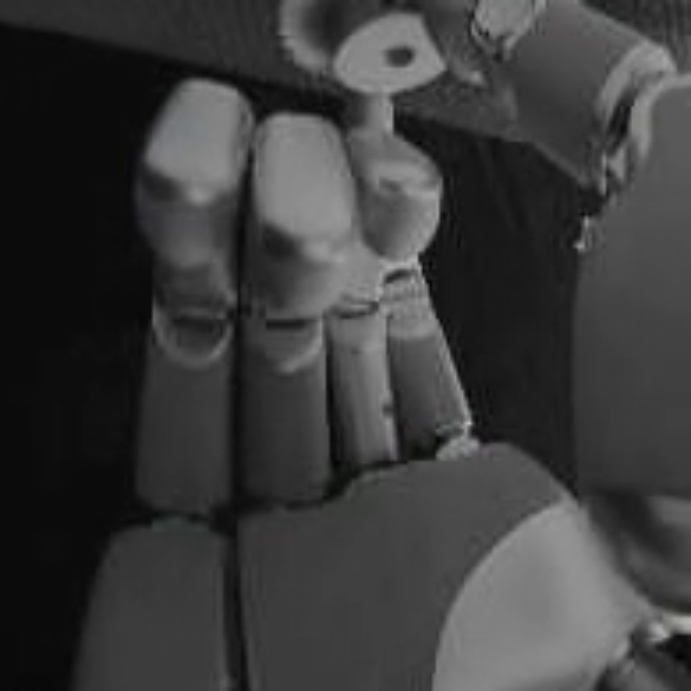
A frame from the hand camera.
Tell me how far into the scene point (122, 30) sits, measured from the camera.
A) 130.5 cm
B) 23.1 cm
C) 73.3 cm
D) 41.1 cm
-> B
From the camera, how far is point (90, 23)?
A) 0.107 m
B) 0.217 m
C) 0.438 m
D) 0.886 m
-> B
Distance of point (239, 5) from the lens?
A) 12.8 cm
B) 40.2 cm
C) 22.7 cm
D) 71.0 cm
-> C
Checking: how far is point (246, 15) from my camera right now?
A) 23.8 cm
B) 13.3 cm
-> A
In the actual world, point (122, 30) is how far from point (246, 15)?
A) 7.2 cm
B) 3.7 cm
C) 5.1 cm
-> A
